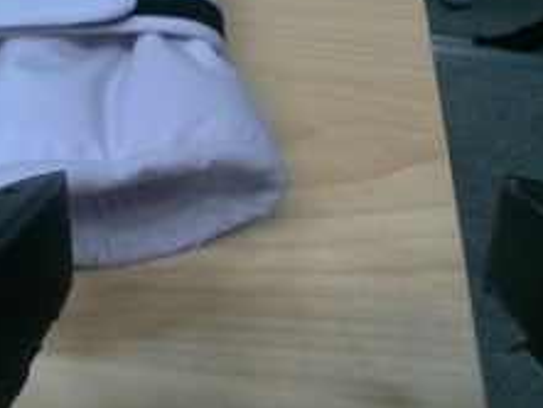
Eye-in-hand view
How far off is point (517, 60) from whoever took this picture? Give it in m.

approx. 1.273 meters

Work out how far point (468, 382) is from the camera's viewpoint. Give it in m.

approx. 0.124 meters

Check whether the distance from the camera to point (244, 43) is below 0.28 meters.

yes

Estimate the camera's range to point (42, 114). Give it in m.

approx. 0.116 meters

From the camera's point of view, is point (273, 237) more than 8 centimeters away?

yes

